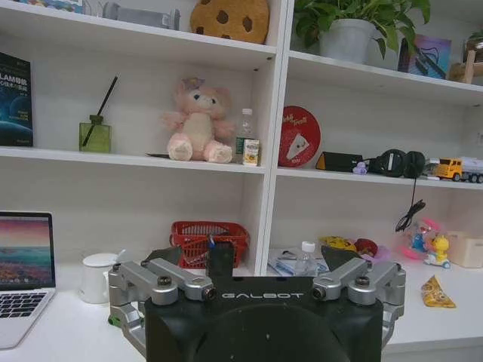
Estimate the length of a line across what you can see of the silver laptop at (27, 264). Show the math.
True size ≈ 24.7 cm
Endpoints: (27, 213), (27, 331)
Apparent size = 331 − 213 = 118 px
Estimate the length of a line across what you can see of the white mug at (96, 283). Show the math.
True size ≈ 11.5 cm
Endpoints: (94, 303), (101, 253)
Apparent size = √((101 − 94)² + (303 − 253)²) = 50 px
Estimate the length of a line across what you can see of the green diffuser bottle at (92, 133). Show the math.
True size ≈ 9.4 cm
Endpoints: (79, 133), (110, 133)
Apparent size = 110 − 79 = 31 px
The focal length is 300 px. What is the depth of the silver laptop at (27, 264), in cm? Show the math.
Depth = focal length × true size ÷ apparent size = 300 × 24.7 ÷ 118 = 62.8 cm
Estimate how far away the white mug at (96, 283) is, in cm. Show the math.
Depth = focal length × true size ÷ apparent size = 300 × 11.5 ÷ 50 = 69.0 cm
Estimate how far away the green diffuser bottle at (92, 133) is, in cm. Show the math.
Depth = focal length × true size ÷ apparent size = 300 × 9.4 ÷ 31 = 91.0 cm
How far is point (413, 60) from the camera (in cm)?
103.3
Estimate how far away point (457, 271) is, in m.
1.131
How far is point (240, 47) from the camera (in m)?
0.811
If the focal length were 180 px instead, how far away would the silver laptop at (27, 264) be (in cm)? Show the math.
Depth = focal length × true size ÷ apparent size = 180 × 24.7 ÷ 118 = 37.7 cm
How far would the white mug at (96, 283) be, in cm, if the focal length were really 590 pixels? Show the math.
Depth = focal length × true size ÷ apparent size = 590 × 11.5 ÷ 50 = 135.7 cm
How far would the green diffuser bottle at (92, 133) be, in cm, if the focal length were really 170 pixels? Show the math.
Depth = focal length × true size ÷ apparent size = 170 × 9.4 ÷ 31 = 51.5 cm
